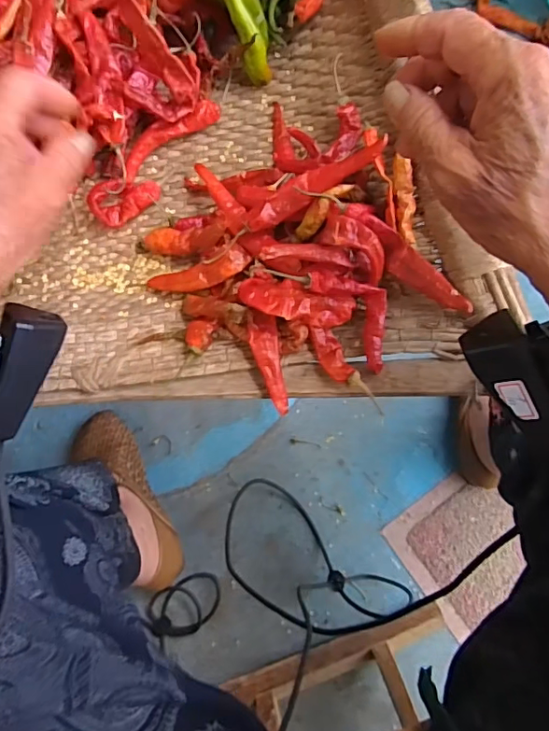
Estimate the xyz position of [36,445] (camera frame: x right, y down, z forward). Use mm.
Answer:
(-325, 104, 753)

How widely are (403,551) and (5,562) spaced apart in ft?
1.753

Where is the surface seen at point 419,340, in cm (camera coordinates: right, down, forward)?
(9.5, -1.8, 33.7)

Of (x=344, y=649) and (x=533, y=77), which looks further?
(x=344, y=649)

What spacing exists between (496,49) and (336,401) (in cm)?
58.8

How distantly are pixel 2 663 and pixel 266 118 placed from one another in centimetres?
38.6

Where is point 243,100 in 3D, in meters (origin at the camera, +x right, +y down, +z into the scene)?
(-0.025, -0.214, 0.396)

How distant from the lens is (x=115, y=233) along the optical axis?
15.19 inches

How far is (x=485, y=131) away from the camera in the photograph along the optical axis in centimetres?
19.6

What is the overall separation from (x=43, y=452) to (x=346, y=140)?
605 mm

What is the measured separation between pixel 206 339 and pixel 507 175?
20.2 centimetres

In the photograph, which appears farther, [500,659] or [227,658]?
[227,658]

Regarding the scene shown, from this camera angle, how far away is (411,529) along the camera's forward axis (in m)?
0.725

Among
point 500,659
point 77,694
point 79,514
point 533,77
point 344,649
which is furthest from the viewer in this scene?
point 344,649

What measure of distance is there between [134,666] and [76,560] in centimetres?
7.5

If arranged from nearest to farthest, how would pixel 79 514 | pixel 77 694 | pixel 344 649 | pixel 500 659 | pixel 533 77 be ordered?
pixel 533 77 → pixel 77 694 → pixel 500 659 → pixel 79 514 → pixel 344 649

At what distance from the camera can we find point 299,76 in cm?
38.5

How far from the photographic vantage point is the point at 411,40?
212 millimetres

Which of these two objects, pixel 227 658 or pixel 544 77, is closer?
pixel 544 77

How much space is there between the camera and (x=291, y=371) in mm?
347

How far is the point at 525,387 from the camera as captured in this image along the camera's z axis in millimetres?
244

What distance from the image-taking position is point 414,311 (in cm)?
34.3

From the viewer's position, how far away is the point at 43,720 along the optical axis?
31.2cm
